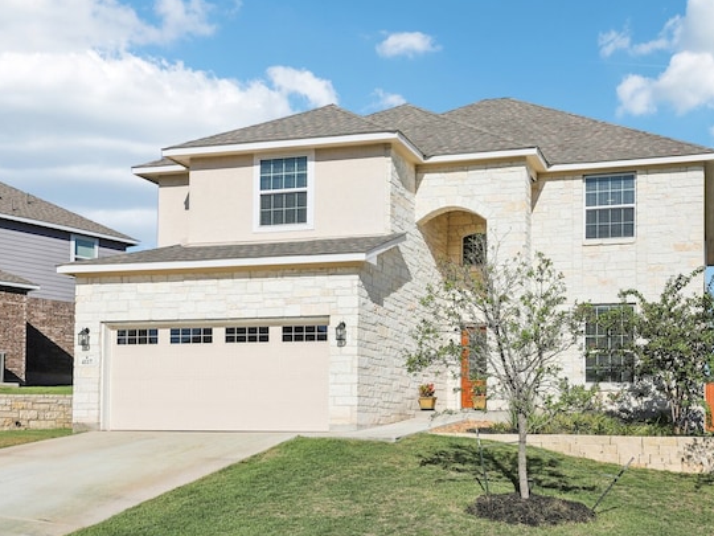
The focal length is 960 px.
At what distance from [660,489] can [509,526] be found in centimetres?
458

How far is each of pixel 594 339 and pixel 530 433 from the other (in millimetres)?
4969

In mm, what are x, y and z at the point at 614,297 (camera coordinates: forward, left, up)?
(22566, -6053, -684)

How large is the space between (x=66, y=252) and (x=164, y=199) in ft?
31.8

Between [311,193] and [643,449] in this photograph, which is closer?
[643,449]

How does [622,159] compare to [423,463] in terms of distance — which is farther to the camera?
[622,159]

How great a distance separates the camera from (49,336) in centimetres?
3178

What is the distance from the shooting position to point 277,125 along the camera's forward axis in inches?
884

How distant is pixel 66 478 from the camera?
15.2m

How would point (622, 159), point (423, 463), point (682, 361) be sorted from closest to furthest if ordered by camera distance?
1. point (423, 463)
2. point (682, 361)
3. point (622, 159)

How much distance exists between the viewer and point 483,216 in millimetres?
22593

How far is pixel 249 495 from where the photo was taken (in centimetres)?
1325

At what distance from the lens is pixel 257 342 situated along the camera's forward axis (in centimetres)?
1980

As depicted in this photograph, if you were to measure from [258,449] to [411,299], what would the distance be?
22.3 feet

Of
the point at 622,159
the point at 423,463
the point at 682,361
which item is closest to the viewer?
the point at 423,463

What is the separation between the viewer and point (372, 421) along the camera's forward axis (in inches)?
767

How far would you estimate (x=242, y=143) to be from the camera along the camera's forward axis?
2132 centimetres

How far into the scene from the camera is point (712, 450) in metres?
17.3

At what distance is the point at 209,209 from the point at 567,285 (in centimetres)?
865

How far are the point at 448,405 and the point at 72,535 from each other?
43.9ft

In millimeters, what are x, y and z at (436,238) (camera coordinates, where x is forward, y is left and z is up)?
(24469, -2035, 740)

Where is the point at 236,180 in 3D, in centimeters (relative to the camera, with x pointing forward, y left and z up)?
(2191, 274, 198)

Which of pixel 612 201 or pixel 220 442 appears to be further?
pixel 612 201
